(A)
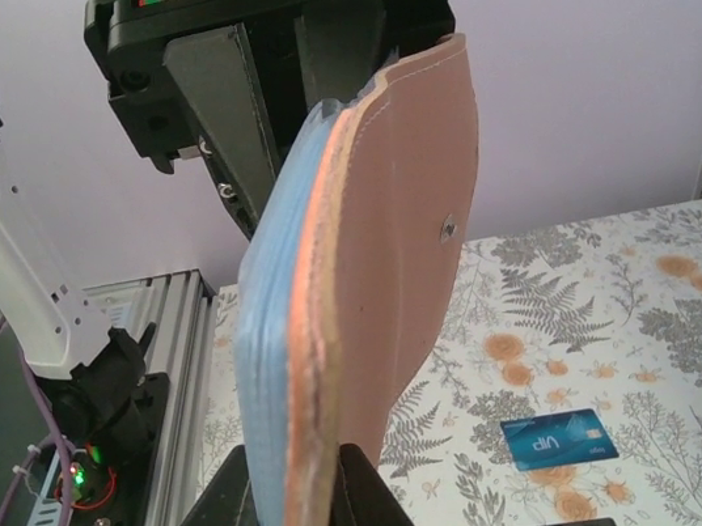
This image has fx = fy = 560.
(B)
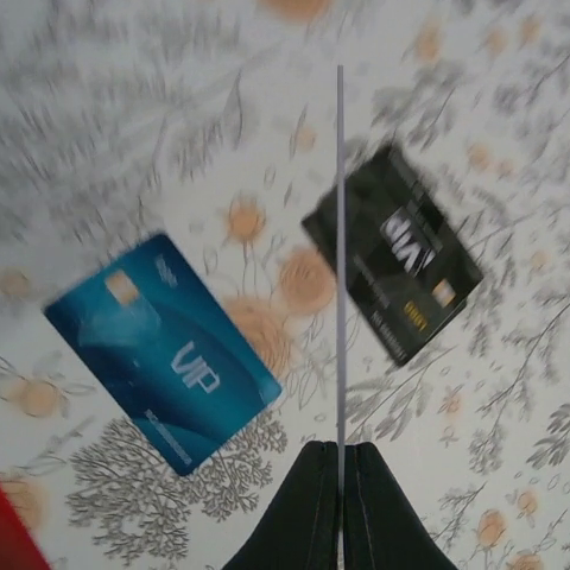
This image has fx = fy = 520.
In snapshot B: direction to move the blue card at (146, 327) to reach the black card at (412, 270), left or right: right
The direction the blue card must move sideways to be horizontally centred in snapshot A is left.
